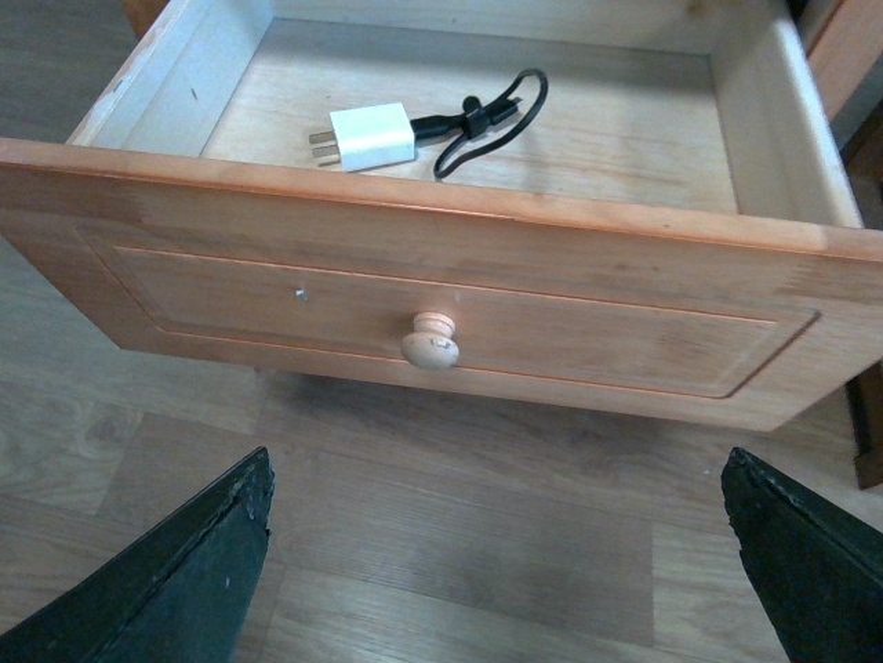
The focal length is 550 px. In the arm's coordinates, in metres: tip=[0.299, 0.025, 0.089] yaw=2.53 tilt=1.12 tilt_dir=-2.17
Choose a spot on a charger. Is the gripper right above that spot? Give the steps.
Charger: at (374, 136)
Spot straight below the gripper: (457, 655)
Error right in the image ≈ -0.053 m
Error up in the image ≈ 0.240 m
Image right, in the arm's axes = (cos(yaw), sin(yaw)) = (cos(2.53), sin(2.53)) = (-0.819, 0.574)
Image up, in the arm's axes = (-sin(yaw), cos(yaw)) = (-0.574, -0.819)
Move = error right × image right + error up × image up = -0.053 × (-0.819, 0.574) + 0.240 × (-0.574, -0.819) = (-0.094, -0.227) m
New position = tip + move = (0.299, 0.025) + (-0.094, -0.227) = (0.205, -0.202) m
Length of the move = √((-0.094)² + (-0.227)²) = 0.246 m
Lined up (within 0.02 m)? 0.246 ≥ 0.02, so no
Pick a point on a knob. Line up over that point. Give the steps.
Knob: at (431, 344)
Spot straight below the gripper: (457, 655)
Error right in the image ≈ -0.015 m
Error up in the image ≈ 0.086 m
Image right, in the arm's axes = (cos(yaw), sin(yaw)) = (cos(2.53), sin(2.53)) = (-0.819, 0.574)
Image up, in the arm's axes = (-sin(yaw), cos(yaw)) = (-0.574, -0.819)
Move = error right × image right + error up × image up = -0.015 × (-0.819, 0.574) + 0.086 × (-0.574, -0.819) = (-0.037, -0.079) m
New position = tip + move = (0.299, 0.025) + (-0.037, -0.079) = (0.262, -0.054) m
Length of the move = √((-0.037)² + (-0.079)²) = 0.087 m
Lined up before the move (within 0.02 m)? 0.087 ≥ 0.02, so no
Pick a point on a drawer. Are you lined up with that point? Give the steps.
Drawer: at (415, 296)
Spot straight below the gripper: (457, 655)
Error right in the image ≈ -0.021 m
Error up in the image ≈ 0.101 m
Image right, in the arm's axes = (cos(yaw), sin(yaw)) = (cos(2.53), sin(2.53)) = (-0.819, 0.574)
Image up, in the arm's axes = (-sin(yaw), cos(yaw)) = (-0.574, -0.819)
Move = error right × image right + error up × image up = -0.021 × (-0.819, 0.574) + 0.101 × (-0.574, -0.819) = (-0.041, -0.095) m
New position = tip + move = (0.299, 0.025) + (-0.041, -0.095) = (0.258, -0.070) m
Length of the move = √((-0.041)² + (-0.095)²) = 0.103 m
Lined up (within 0.02 m)? 0.103 ≥ 0.02, so no
